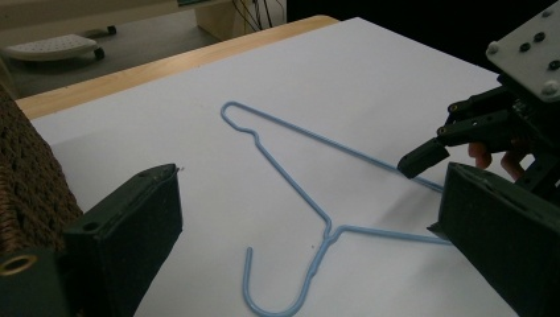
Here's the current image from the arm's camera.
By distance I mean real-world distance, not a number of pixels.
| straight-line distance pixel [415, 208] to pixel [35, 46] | 1876 millimeters |
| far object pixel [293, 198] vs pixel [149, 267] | pixel [293, 198] |
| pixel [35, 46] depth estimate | 1423 millimeters |
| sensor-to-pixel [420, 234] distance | 260 millimeters |
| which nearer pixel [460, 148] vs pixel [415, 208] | pixel [415, 208] |
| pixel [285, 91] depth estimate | 412 millimeters |
